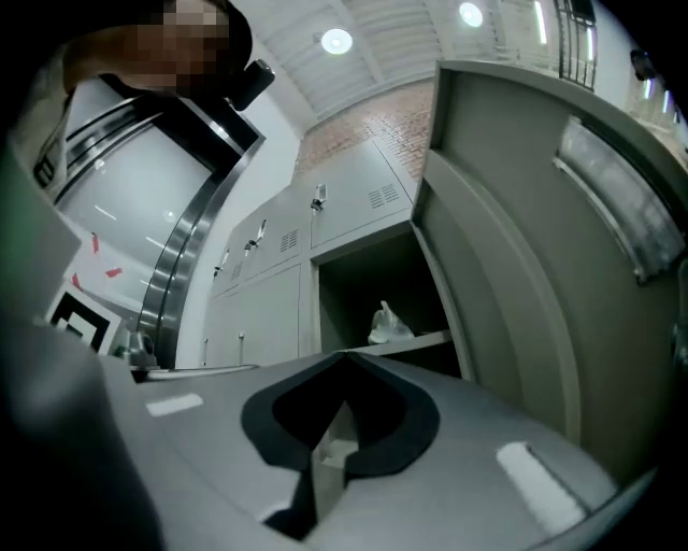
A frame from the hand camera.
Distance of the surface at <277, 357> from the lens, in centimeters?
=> 30.8 cm.
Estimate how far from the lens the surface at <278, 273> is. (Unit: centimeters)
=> I'd estimate 41.6 cm.
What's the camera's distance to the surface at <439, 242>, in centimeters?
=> The camera is 22.9 cm from the surface at <439, 242>.
